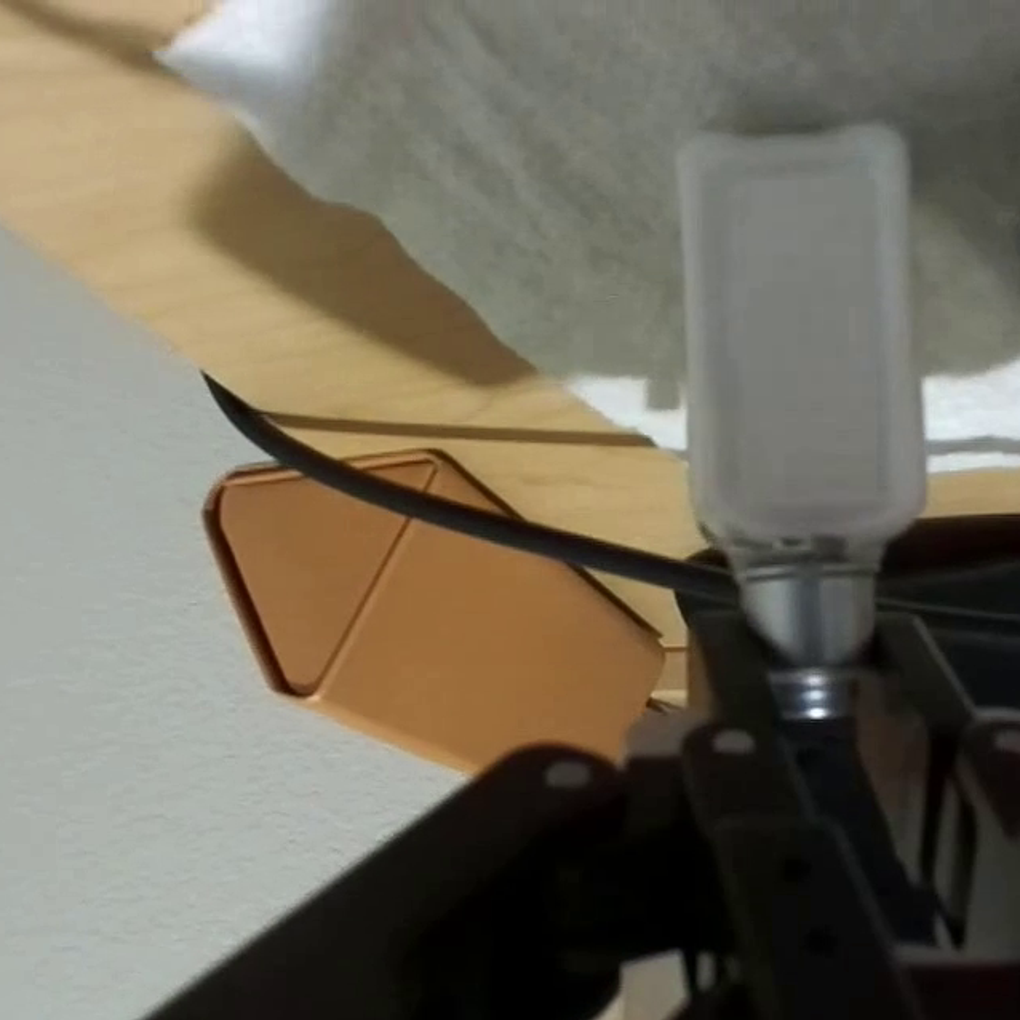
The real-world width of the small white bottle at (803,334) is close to 3.2 centimeters.
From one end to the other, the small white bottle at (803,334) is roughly 7.9 centimeters.
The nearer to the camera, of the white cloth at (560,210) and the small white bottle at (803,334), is the small white bottle.
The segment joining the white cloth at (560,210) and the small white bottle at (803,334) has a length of 5.1 centimeters.
